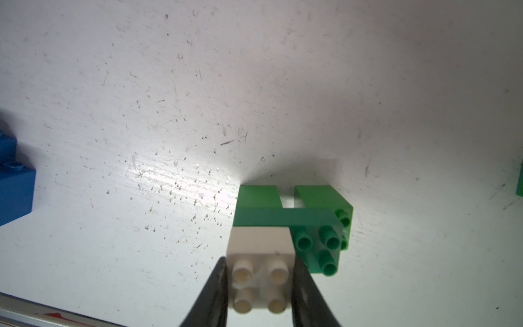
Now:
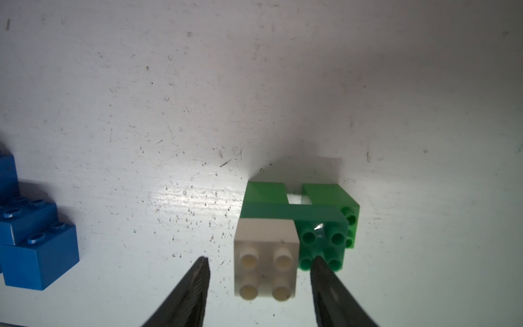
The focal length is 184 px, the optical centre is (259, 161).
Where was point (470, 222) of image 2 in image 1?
[437, 253]
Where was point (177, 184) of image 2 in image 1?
[169, 152]
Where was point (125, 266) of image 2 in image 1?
[87, 229]
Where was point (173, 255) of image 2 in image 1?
[146, 227]
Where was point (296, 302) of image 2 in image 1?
hidden
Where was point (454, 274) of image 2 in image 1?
[413, 298]
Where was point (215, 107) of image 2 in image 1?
[230, 80]
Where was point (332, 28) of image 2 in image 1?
[364, 37]
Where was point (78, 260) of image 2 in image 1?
[29, 210]
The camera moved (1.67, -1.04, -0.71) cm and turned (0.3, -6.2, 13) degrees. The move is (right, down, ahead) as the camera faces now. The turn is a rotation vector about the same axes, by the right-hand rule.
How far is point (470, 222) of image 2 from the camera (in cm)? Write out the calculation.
Match in image 1: (437, 253)
Lens distortion: small, but non-square pixels can throw off triangulation
Estimated depth ≈ 16.6 cm
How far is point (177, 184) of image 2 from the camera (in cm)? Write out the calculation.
Match in image 1: (169, 152)
Lens distortion: small
Corrected for the turn = (169, 152) rotated by (-0.3, 6.2, -13) degrees = (193, 171)
Parallax in x = 193 - 177 = 16 px
Pixels from centre = 193 - 259 = -66 px
Depth = (focal length × move right - pixels from centre × move ahead) / parallax = (184 × 1.67 - (-66) × (-0.71)) / 16 = (307.28 - 46.86) / 16 = 260.42 / 16 = 16.3 cm
